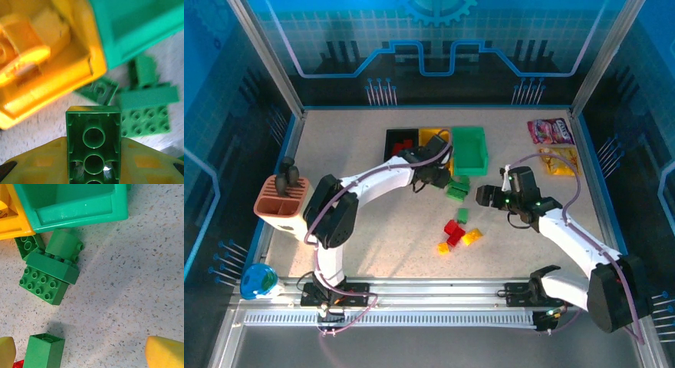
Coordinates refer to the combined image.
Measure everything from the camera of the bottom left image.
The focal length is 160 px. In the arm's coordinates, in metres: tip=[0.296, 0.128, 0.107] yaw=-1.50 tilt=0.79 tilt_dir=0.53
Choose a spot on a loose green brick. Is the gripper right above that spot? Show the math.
Loose green brick: at (43, 355)
Going straight down, the gripper lands at: (115, 334)
Gap right in the picture ≈ -0.073 m
Gap up in the picture ≈ -0.023 m
Picture right, in the arm's axes = (cos(yaw), sin(yaw)) = (cos(-1.50), sin(-1.50)) = (0.071, -0.997)
Picture up, in the arm's axes = (-sin(yaw), cos(yaw)) = (0.997, 0.071)
Move = gap right × picture right + gap up × picture up = -0.073 × (0.071, -0.997) + (-0.023) × (0.997, 0.071) = (-0.028, 0.071) m
Goal = tip + move = (0.296, 0.128) + (-0.028, 0.071) = (0.268, 0.199) m
Length of the move = √((-0.028)² + 0.071²) = 0.076 m
Lined up (within 0.02 m)? 0.076 ≥ 0.02, so no
